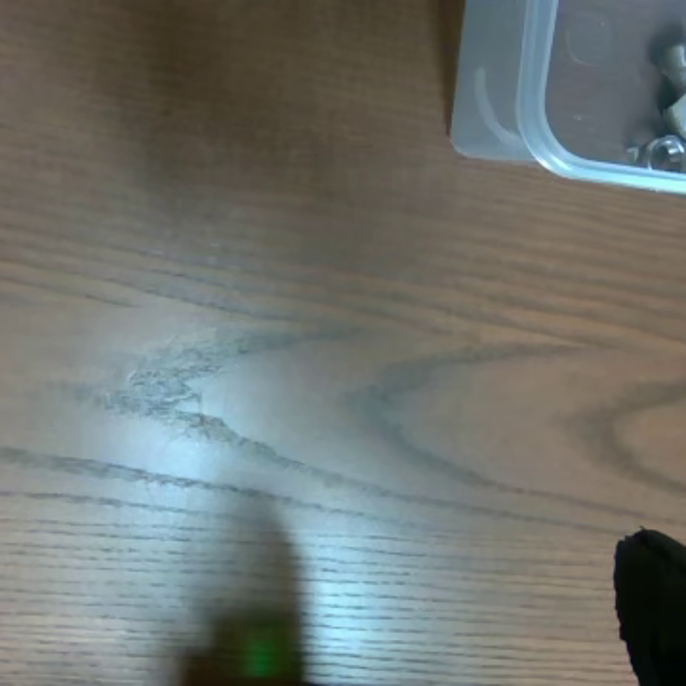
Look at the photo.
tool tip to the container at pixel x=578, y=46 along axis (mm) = 210
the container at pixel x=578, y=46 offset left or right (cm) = right 11
